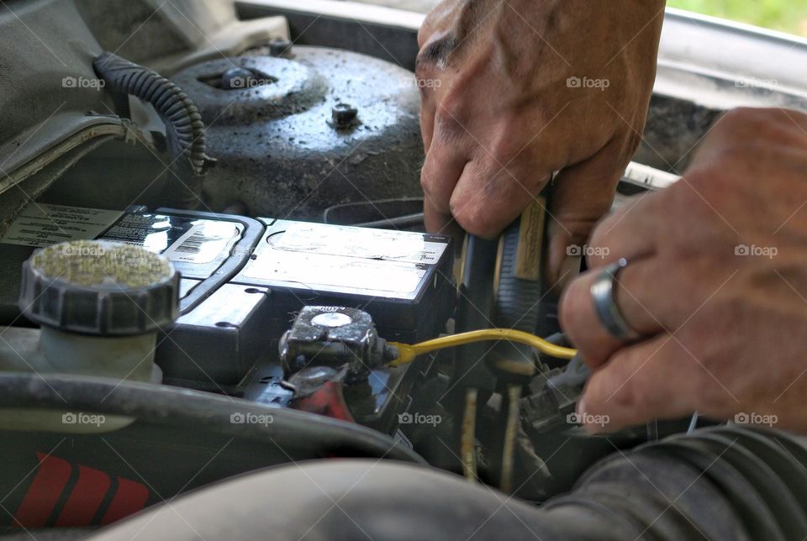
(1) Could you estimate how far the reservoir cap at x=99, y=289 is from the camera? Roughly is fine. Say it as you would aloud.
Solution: forty centimetres
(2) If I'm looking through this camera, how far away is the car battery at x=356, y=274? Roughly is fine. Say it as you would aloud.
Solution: fifty-one centimetres
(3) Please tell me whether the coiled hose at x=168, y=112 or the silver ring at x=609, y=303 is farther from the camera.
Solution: the coiled hose
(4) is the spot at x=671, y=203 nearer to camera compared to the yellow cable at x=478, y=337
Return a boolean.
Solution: true
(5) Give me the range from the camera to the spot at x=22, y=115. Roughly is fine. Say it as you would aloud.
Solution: fifty-two centimetres
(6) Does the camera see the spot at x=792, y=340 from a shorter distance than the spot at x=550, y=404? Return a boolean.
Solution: true
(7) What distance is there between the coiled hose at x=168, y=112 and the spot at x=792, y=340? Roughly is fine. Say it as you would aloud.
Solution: thirty-three centimetres
